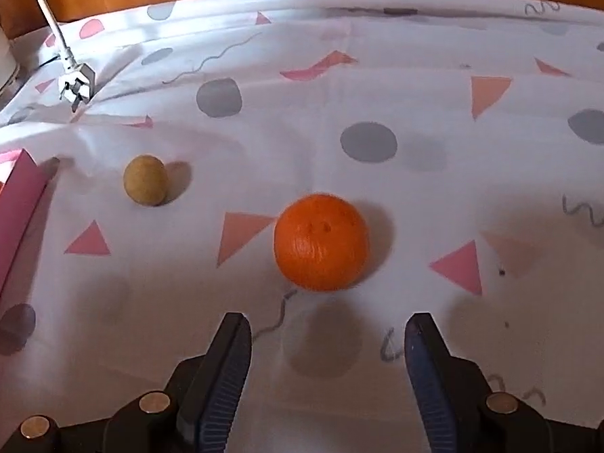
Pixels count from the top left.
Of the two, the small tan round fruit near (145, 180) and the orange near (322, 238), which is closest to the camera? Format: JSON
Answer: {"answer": "orange"}
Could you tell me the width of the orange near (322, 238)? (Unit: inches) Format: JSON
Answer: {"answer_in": 1.4}
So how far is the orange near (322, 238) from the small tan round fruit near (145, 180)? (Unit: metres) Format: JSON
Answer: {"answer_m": 0.109}
